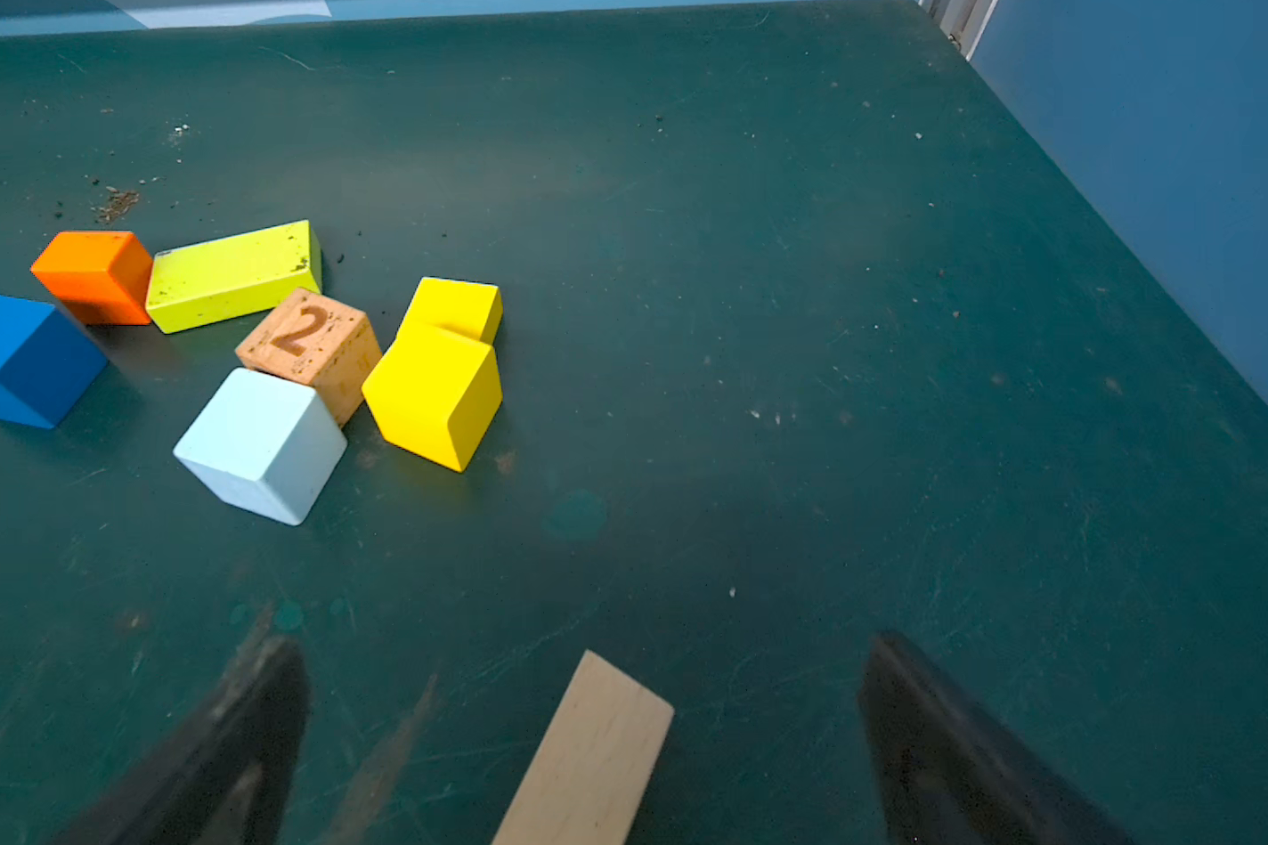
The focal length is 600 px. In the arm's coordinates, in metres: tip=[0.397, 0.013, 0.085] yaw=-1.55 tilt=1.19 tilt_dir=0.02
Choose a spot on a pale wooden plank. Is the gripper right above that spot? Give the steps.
Pale wooden plank: at (574, 776)
Spot straight below the gripper: (574, 754)
Offset right in the picture ≈ 0.000 m
Offset up in the picture ≈ -0.004 m
Picture right, in the arm's axes = (cos(yaw), sin(yaw)) = (cos(-1.55), sin(-1.55)) = (0.021, -1.000)
Picture up, in the arm's axes = (-sin(yaw), cos(yaw)) = (1.000, 0.021)
Move = offset right × picture right + offset up × picture up = 0.000 × (0.021, -1.000) + (-0.004) × (1.000, 0.021) = (-0.004, 0.000) m
New position = tip + move = (0.397, 0.013) + (-0.004, 0.000) = (0.393, 0.013) m
Length of the move = √((-0.004)² + 0.000²) = 0.004 m
Lined up (within 0.02 m)? 0.004 < 0.02, so yes
